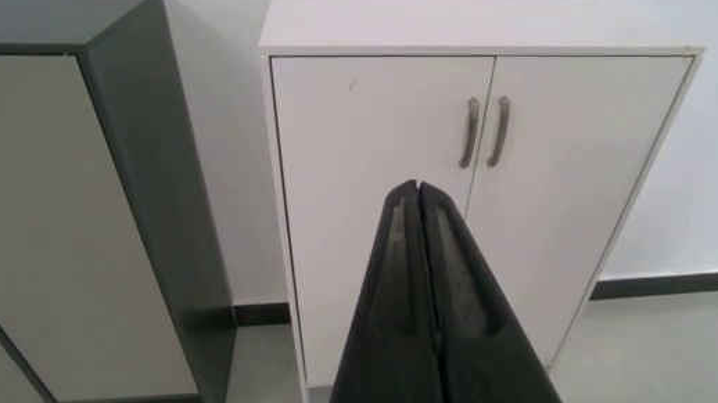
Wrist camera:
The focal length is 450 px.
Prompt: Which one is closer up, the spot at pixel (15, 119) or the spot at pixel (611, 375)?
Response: the spot at pixel (15, 119)

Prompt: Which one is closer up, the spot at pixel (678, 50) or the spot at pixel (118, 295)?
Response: the spot at pixel (678, 50)

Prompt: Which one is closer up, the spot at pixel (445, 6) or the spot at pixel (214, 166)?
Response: the spot at pixel (445, 6)

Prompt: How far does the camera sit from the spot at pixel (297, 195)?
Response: roughly 63.0 centimeters

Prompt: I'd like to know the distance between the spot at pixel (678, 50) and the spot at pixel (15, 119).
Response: roughly 82.2 centimeters

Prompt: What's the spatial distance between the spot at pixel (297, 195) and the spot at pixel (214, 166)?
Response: roughly 37.8 centimeters

